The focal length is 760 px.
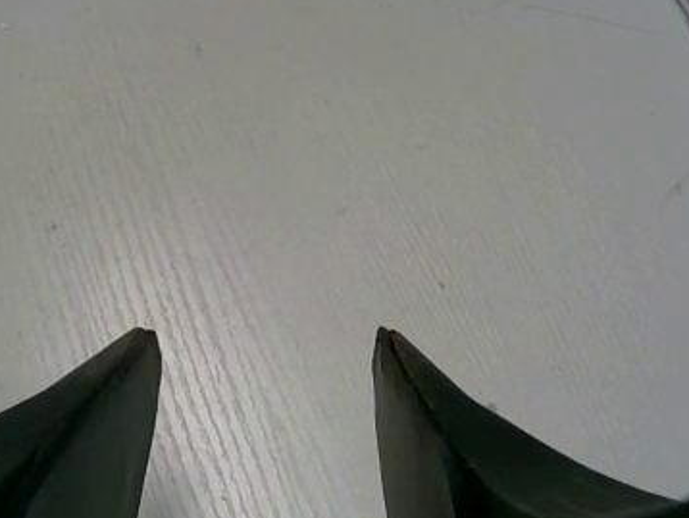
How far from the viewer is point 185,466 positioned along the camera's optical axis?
0.262 m

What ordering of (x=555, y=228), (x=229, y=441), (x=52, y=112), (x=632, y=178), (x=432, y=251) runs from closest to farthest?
(x=229, y=441) < (x=52, y=112) < (x=432, y=251) < (x=555, y=228) < (x=632, y=178)

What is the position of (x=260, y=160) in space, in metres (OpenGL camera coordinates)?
(-0.035, 0.041, -0.313)

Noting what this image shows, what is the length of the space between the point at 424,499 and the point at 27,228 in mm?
223

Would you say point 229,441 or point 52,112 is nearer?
point 229,441

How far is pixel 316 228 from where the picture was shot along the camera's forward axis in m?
0.311

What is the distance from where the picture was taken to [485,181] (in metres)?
0.346

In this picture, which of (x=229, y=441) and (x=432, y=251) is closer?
(x=229, y=441)

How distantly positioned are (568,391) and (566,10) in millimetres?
202

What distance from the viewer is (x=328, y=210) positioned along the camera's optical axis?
315 mm

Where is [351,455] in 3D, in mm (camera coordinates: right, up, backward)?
(2, -74, -283)

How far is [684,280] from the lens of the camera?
364mm

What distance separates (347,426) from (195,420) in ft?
0.189

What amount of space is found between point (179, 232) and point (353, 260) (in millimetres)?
71

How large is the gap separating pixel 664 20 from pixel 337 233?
0.785 feet

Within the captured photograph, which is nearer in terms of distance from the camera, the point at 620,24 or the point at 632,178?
the point at 632,178

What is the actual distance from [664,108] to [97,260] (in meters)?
0.295

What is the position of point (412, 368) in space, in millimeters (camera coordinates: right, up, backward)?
(11, -17, -121)

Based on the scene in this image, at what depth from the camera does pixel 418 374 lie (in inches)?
4.68

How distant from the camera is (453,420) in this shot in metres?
0.099

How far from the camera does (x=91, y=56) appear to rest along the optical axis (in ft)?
0.999

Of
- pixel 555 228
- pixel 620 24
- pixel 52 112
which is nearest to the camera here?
pixel 52 112

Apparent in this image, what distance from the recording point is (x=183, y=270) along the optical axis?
286 millimetres
